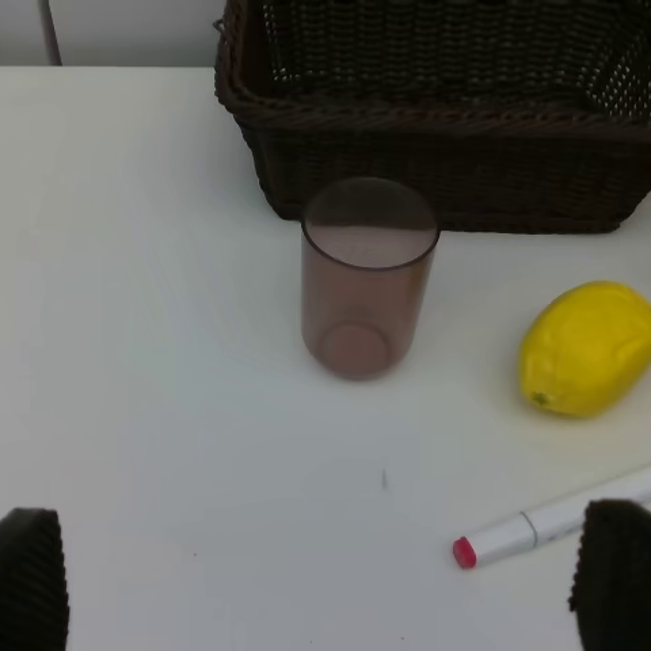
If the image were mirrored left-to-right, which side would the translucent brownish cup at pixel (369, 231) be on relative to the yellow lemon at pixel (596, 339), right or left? right
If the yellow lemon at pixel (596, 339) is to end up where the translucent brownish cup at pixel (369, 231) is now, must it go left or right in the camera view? left
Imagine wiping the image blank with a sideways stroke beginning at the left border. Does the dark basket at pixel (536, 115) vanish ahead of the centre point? no
